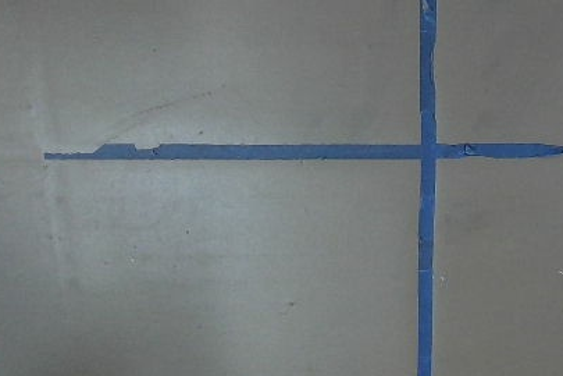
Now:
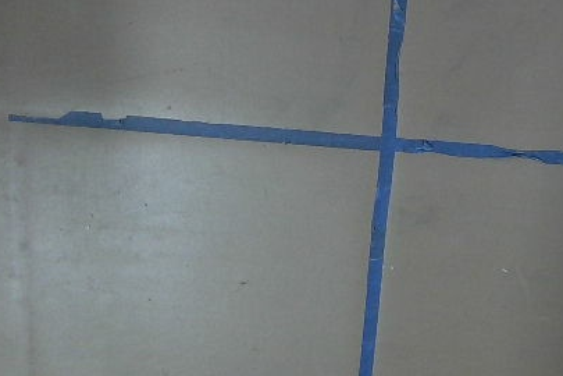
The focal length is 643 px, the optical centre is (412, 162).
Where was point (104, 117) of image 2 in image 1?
[138, 148]
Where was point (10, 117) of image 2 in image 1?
[45, 156]
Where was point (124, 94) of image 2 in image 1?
[155, 122]
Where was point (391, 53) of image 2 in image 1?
[424, 56]
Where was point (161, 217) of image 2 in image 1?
[204, 244]
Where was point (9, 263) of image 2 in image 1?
[58, 301]
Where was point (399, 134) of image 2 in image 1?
[439, 140]
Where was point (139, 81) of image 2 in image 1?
[169, 108]
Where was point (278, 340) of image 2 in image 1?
[332, 359]
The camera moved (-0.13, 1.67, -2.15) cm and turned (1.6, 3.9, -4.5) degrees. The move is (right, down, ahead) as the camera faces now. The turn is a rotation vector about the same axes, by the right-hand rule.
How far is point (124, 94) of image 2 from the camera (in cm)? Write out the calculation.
Match in image 1: (155, 122)
Lens distortion: small
Without the rotation = (155, 122) rotated by (-1.6, -3.9, 4.5) degrees = (107, 117)
Parallax in y = 117 - 94 = 23 px
Pixels from centre = 117 - 162 = -45 px
Depth = (focal length · move down - pixels from centre · move ahead) / parallax = (643 · 1.67 - (-45) · (-2.15)) / 23 = (1073.81 - 96.75) / 23 = 977.06 / 23 = 42.5 cm
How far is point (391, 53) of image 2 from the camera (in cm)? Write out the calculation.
Match in image 1: (424, 56)
Lens distortion: small
Without the rotation = (424, 56) rotated by (-1.6, -3.9, 4.5) degrees = (388, 74)
Parallax in y = 74 - 53 = 21 px
Pixels from centre = 74 - 162 = -88 px
Depth = (focal length · move down - pixels from centre · move ahead) / parallax = (643 · 1.67 - (-88) · (-2.15)) / 21 = (1073.81 - 189.2) / 21 = 884.61 / 21 = 42.1 cm
